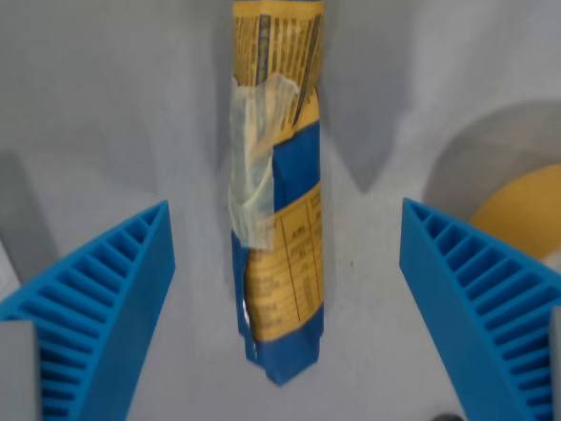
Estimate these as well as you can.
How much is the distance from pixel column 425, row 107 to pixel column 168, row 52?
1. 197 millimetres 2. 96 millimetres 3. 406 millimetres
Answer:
2.
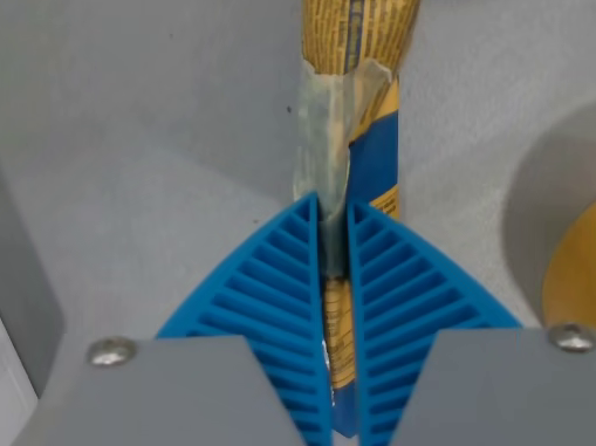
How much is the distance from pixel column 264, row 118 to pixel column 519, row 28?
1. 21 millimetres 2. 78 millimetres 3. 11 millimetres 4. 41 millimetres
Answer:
2.
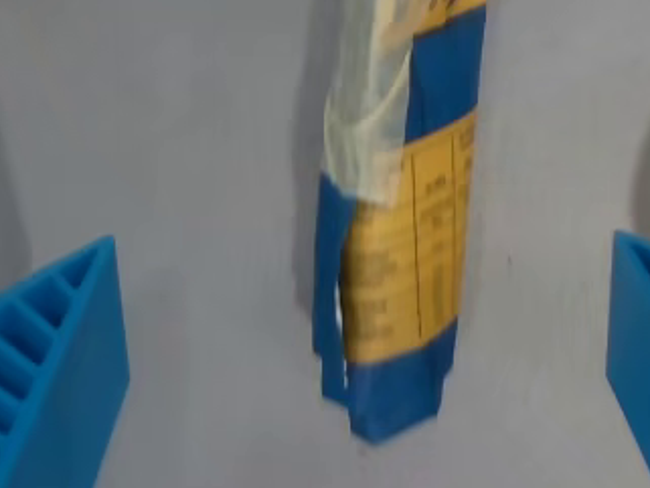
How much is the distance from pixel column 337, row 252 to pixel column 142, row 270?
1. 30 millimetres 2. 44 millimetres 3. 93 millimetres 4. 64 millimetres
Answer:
4.
